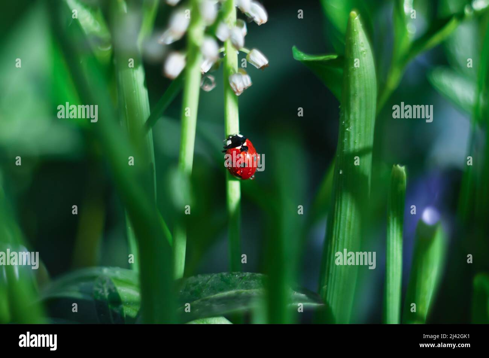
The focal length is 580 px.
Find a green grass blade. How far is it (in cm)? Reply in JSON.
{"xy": [351, 173], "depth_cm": 8.2}
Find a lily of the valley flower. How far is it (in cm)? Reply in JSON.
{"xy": [175, 28], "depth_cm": 8.0}
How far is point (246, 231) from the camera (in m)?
0.112
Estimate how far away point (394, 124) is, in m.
0.111
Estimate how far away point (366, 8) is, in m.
0.099
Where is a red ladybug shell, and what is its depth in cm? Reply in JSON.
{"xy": [244, 160], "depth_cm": 9.2}
